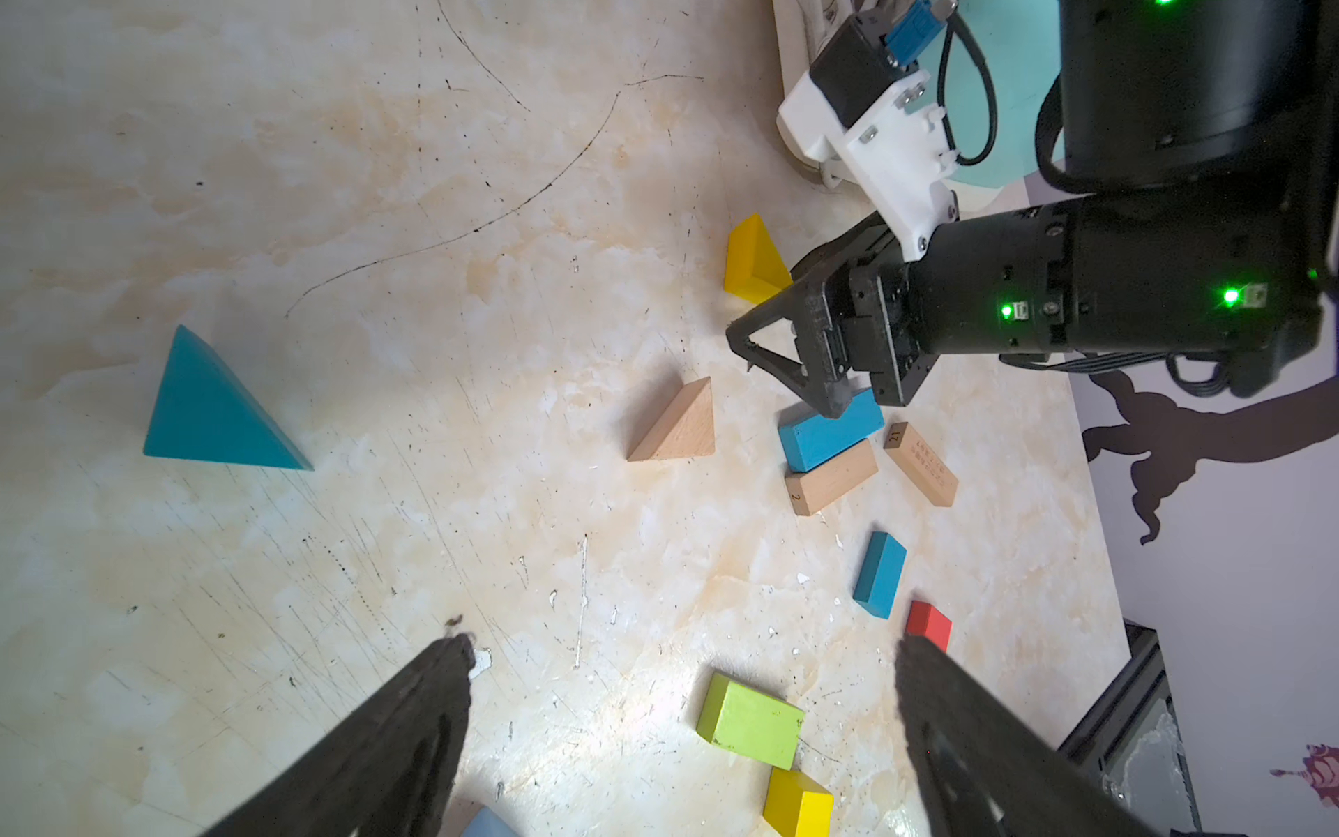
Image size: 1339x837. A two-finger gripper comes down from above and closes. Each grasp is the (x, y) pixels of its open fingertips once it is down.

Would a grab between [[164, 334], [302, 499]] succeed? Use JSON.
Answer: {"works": true}

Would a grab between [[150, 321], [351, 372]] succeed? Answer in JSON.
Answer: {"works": false, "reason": "slips"}

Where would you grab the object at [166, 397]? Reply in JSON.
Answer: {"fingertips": [[136, 474], [293, 387]]}

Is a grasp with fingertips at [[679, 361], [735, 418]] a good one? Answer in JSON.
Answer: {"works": false, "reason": "slips"}

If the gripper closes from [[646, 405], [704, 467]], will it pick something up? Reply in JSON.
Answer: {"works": true}

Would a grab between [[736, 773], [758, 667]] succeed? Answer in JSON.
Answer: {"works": true}

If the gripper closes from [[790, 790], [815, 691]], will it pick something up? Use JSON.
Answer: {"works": false, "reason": "misses"}

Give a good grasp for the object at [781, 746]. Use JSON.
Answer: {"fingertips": [[732, 773], [761, 667]]}

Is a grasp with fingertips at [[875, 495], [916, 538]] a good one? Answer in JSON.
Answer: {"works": false, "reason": "misses"}

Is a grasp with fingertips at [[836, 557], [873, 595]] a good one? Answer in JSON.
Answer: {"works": false, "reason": "finger_hits_object"}

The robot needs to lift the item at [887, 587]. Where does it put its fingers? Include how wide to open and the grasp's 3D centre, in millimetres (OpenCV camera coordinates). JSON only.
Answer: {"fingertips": [[871, 635], [875, 515]], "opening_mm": 78, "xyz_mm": [144, 117, 338]}

